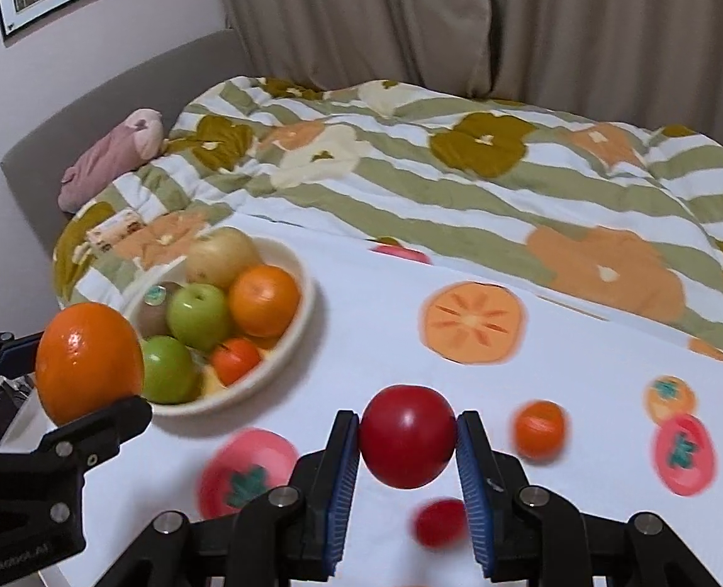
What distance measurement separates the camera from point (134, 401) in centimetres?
13.5

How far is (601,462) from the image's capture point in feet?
0.632

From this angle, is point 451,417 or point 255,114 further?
point 255,114

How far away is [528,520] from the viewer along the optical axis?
63 millimetres

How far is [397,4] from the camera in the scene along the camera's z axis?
1019mm

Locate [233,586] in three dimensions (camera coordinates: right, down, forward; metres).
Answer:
(-0.023, 0.048, 0.049)

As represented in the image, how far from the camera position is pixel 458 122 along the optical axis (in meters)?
0.924

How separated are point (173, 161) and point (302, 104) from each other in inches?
20.22

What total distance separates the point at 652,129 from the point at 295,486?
132.3cm

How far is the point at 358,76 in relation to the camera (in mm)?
1311

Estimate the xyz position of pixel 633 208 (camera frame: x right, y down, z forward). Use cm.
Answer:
(49.5, -17.0, 57.3)

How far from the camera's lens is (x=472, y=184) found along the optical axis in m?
0.740

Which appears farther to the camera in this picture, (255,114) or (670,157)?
(255,114)

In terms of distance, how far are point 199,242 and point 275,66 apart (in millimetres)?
1471

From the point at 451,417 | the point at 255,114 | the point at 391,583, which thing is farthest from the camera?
the point at 255,114

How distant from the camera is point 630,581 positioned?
4.3 cm

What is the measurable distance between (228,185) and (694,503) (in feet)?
3.482

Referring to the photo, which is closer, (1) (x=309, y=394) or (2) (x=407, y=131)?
(1) (x=309, y=394)

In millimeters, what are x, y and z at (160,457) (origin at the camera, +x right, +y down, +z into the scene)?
(-162, 123, 254)

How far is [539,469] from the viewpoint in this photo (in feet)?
0.659

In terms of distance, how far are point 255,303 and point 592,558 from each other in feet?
0.870

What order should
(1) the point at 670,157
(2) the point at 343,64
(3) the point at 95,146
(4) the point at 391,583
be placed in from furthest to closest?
(2) the point at 343,64 > (3) the point at 95,146 > (1) the point at 670,157 > (4) the point at 391,583

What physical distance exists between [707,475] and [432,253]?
522 mm
